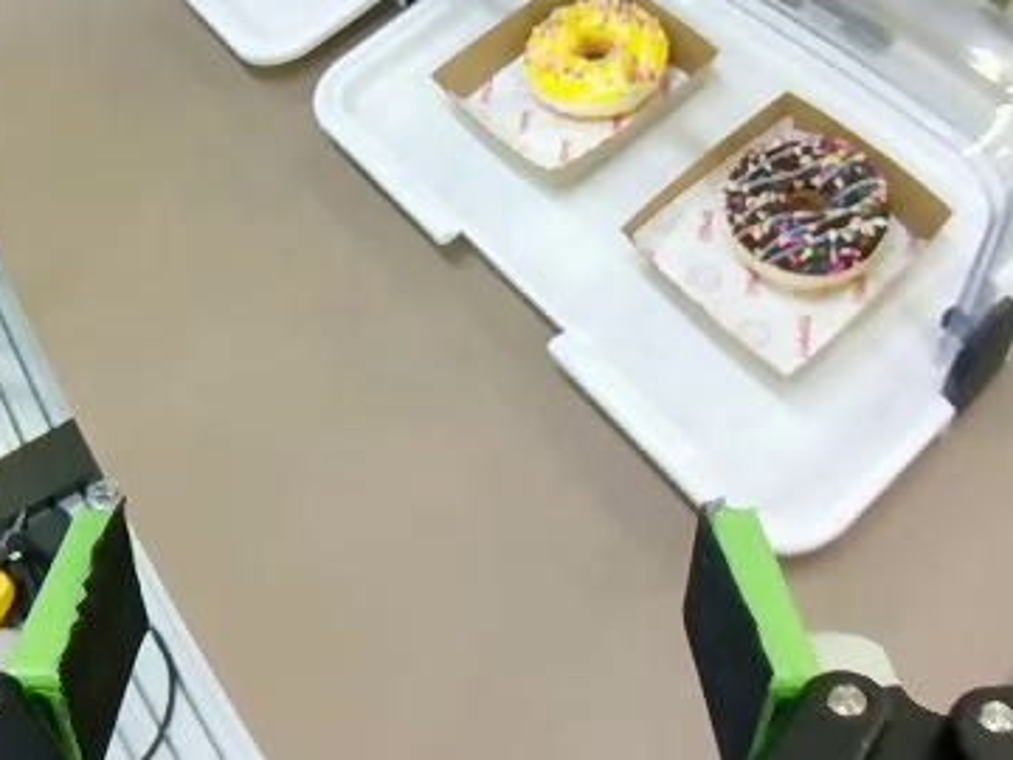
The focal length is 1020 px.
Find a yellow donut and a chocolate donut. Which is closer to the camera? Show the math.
Yellow donut: at (600, 49), depth ≈ 64.5 cm
Chocolate donut: at (806, 204), depth ≈ 51.9 cm
Comparison: 51.9 < 64.5
Closer to the camera: chocolate donut
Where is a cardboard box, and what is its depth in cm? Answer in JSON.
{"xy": [488, 83], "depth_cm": 67.3}
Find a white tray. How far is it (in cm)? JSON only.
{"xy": [800, 448], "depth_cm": 47.7}
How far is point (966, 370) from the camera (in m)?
0.432
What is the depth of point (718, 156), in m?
0.567
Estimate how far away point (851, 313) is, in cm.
50.4
